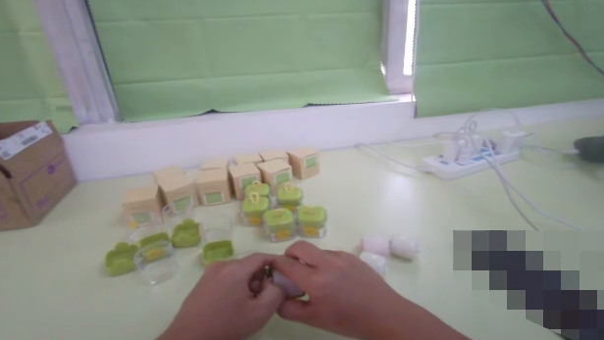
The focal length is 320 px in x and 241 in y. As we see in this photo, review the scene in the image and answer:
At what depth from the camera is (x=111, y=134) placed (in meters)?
0.72

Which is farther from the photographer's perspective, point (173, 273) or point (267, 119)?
point (267, 119)

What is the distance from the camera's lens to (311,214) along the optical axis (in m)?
0.53

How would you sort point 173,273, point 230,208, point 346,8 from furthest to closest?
1. point 346,8
2. point 230,208
3. point 173,273

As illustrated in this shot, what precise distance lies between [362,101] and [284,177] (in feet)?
1.21

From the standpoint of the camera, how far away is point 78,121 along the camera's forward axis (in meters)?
0.71

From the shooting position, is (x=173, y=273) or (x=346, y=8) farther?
(x=346, y=8)

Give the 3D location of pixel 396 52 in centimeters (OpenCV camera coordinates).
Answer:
(25.8, -41.2, 80.2)

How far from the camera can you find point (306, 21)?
0.72 metres

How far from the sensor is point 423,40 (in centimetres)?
72.4

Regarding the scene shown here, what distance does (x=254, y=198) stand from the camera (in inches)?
22.02

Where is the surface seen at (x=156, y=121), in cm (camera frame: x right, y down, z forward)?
(-35.2, -15.1, 73.9)

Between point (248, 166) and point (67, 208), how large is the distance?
337 millimetres

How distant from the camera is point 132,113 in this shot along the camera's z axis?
745mm

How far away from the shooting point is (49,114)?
0.71 meters

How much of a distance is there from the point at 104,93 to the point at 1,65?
251 mm

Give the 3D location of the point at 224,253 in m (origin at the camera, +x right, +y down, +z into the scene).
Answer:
(-0.110, 0.147, 0.493)

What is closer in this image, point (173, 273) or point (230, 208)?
point (173, 273)

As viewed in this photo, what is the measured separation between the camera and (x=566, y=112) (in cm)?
87.6

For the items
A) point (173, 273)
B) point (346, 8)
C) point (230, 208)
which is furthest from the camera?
point (346, 8)

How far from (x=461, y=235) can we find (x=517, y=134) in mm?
390

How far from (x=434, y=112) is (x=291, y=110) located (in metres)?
0.37

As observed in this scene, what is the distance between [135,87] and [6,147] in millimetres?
316
